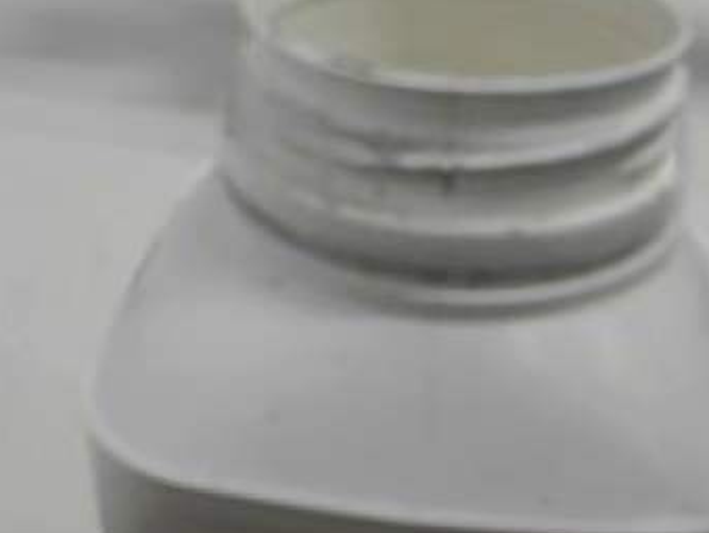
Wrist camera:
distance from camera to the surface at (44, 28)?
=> I'd estimate 42.2 centimeters.
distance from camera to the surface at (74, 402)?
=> I'd estimate 24.0 centimeters.
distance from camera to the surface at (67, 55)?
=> I'd estimate 40.2 centimeters.
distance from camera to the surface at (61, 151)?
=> I'd estimate 33.8 centimeters.
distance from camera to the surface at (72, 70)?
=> I'd estimate 39.1 centimeters.
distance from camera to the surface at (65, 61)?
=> I'd estimate 39.6 centimeters.
